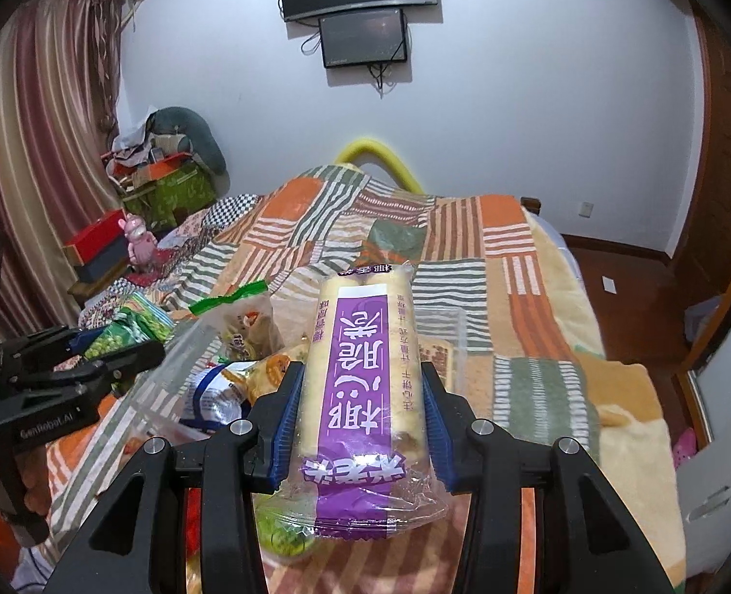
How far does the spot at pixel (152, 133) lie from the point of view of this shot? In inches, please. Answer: Depth: 49 in.
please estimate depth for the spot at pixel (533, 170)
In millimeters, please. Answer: The camera is 1286 mm from the spot at pixel (533, 170).
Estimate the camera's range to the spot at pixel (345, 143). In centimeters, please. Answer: Roughly 140 cm from the viewpoint.
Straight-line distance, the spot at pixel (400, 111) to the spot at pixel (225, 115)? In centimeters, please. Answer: Looks like 99 cm.
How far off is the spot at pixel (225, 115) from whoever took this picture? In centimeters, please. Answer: It's roughly 135 cm from the lens.
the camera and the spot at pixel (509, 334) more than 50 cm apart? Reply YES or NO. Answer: NO
